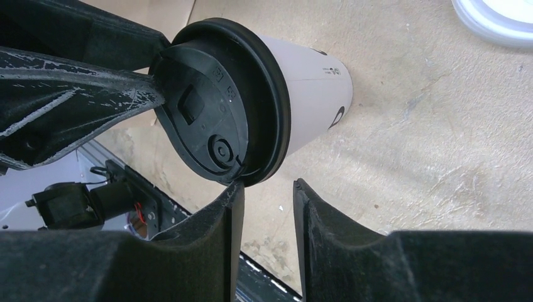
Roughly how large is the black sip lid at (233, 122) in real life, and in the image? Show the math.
Physical size ~ 8.3 cm
Opposite edges: (186, 27), (262, 180)
Apparent size = sqrt((262 - 186)**2 + (180 - 27)**2) = 171 px
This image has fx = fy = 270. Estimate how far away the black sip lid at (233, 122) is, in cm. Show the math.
Distance = focal length * physical size / apparent size = 270 * 8.3 / 171 = 13.1 cm
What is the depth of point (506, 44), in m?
0.150
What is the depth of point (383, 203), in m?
0.220
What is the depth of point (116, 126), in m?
0.446
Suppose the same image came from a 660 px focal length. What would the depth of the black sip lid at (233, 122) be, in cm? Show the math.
Distance = focal length * physical size / apparent size = 660 * 8.3 / 171 = 32.0 cm
